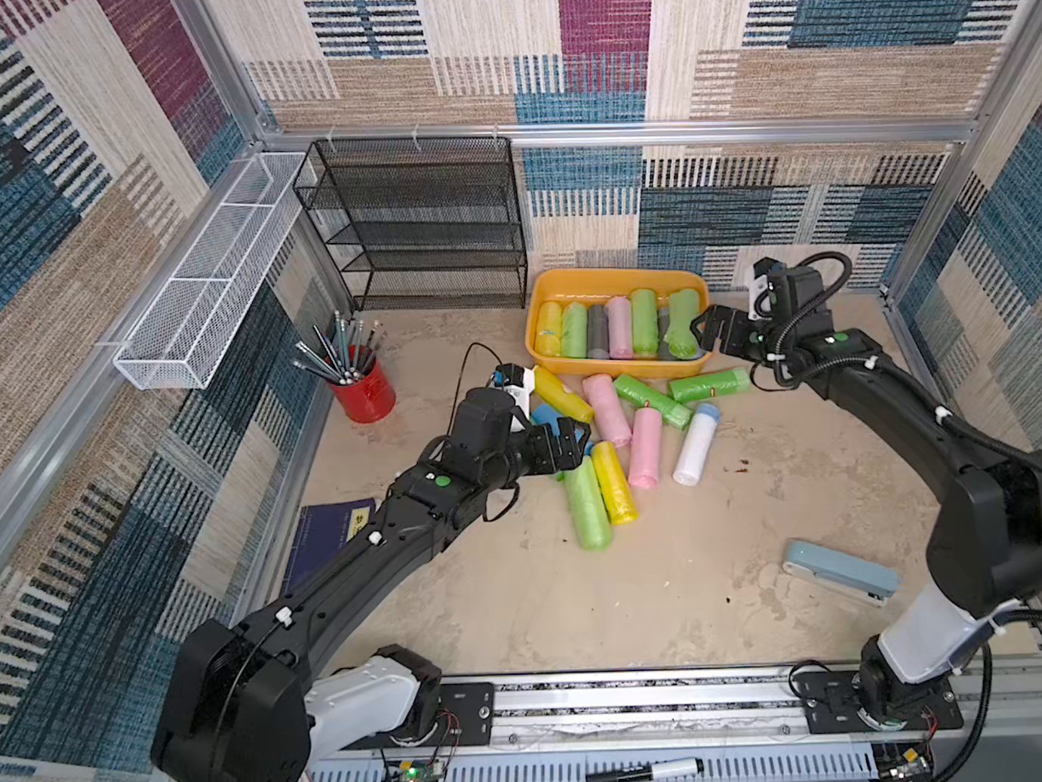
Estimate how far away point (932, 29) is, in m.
0.85
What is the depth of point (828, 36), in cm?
85.8
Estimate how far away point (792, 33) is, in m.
0.85
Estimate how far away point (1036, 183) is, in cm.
85.7
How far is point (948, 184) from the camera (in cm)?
103.5
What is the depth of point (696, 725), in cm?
74.3
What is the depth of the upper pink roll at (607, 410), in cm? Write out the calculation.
Actual size ~ 15.2 cm
Endpoints: (591, 373), (623, 448)
Size in pixels = sqrt((623 - 591)**2 + (448 - 373)**2) = 82 px
Focal length ~ 570 px
Depth = focal length * actual size / size in pixels = 570 * 15.2 / 82 = 105.7 cm
